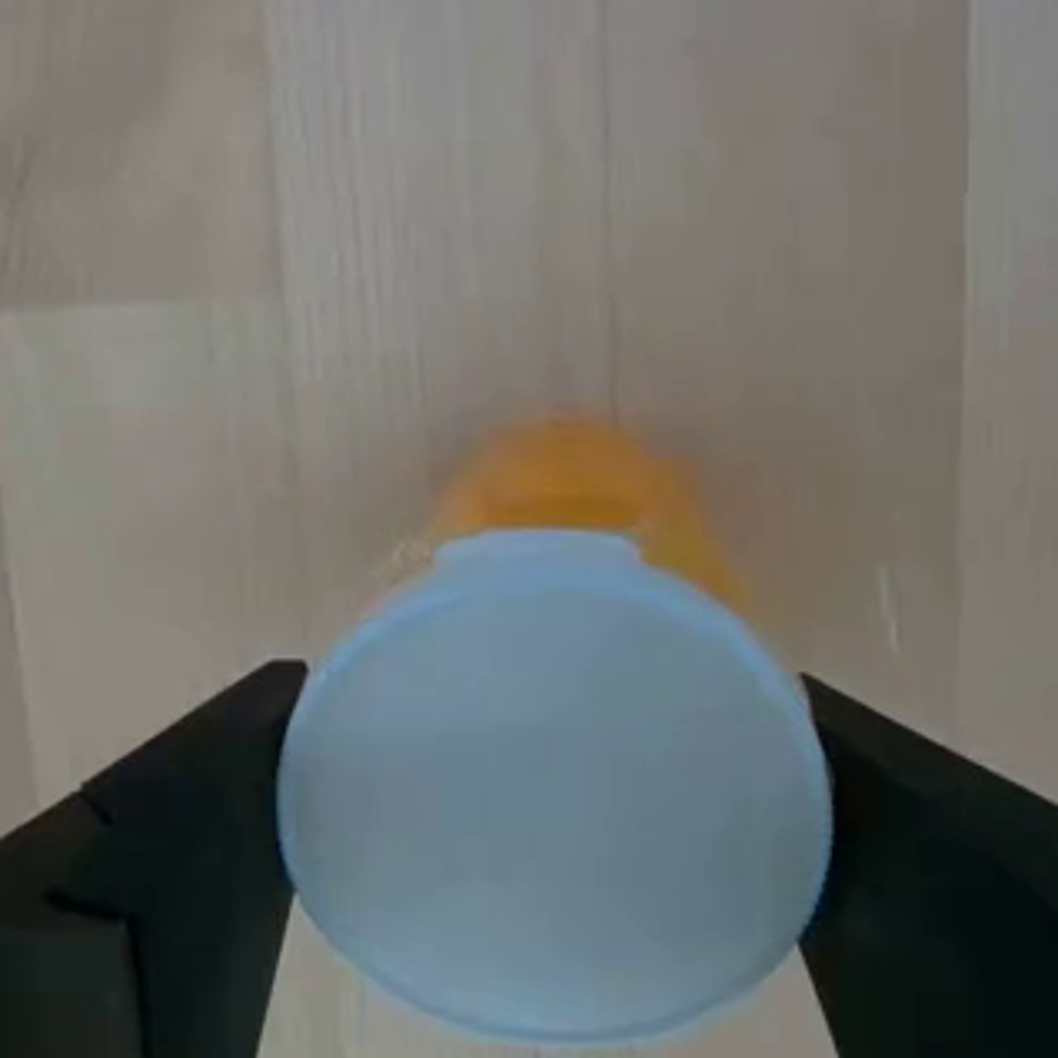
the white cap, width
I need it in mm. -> 43
